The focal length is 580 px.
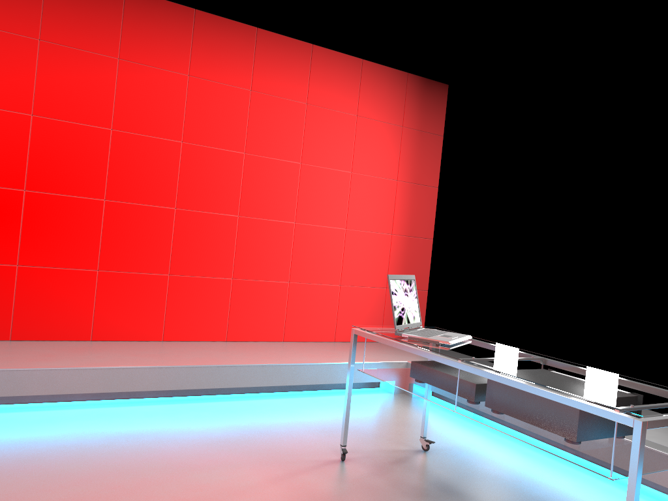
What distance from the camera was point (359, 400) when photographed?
164 inches

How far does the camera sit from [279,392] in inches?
164

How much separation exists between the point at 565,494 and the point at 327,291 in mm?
2649

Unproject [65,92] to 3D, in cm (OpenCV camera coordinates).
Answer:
(-182, -107, 391)

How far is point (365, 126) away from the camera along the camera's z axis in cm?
513

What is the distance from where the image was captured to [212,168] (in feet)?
14.6

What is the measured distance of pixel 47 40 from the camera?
3840mm

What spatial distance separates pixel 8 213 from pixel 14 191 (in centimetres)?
15

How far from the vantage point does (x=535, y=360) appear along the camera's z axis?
2424mm

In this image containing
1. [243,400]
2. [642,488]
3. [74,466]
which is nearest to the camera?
[74,466]

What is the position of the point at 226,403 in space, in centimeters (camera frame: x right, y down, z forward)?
(-70, 99, 376)

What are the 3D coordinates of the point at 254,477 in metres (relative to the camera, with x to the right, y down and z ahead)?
(-0.36, 1.03, 2.63)

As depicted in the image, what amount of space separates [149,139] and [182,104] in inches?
14.3

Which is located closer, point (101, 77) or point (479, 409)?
point (479, 409)

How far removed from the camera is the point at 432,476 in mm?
2857

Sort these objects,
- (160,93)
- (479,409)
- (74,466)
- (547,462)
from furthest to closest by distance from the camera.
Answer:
(160,93), (547,462), (74,466), (479,409)

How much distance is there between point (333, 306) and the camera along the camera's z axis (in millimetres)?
5066

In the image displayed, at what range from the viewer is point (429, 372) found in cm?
265

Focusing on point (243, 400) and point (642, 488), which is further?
point (243, 400)

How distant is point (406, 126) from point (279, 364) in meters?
2.60

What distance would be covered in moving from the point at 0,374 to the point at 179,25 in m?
2.68

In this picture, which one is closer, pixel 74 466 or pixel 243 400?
pixel 74 466

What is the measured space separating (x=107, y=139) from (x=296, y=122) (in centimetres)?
150
